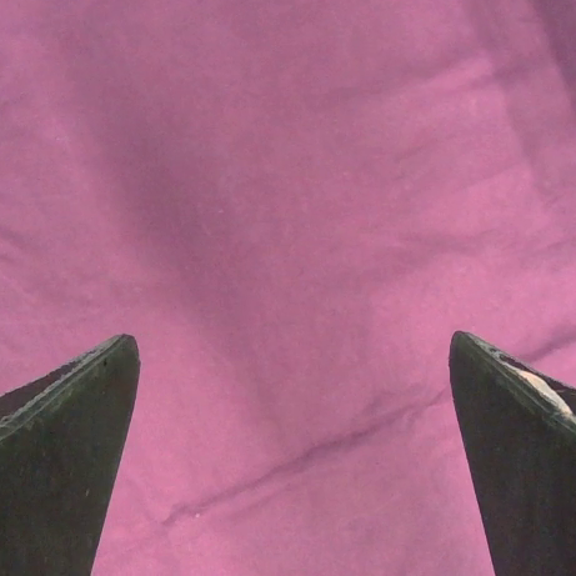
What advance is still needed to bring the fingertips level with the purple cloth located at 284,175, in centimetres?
roughly 12.2cm

